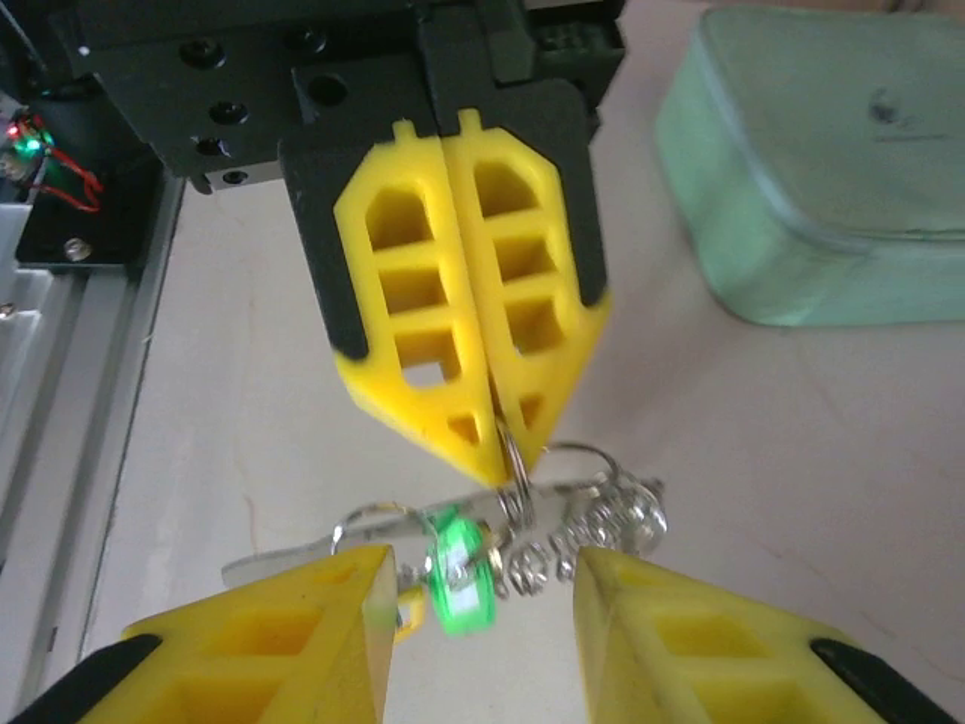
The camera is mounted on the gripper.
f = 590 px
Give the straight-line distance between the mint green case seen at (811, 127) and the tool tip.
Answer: Approx. 39.8 cm
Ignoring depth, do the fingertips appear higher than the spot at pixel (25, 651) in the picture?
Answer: Yes
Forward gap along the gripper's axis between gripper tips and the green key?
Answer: Approx. 0.8 cm
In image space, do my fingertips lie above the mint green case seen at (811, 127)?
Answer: No
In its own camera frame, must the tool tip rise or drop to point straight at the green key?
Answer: Down
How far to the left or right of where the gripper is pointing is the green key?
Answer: Left by 0.4 cm
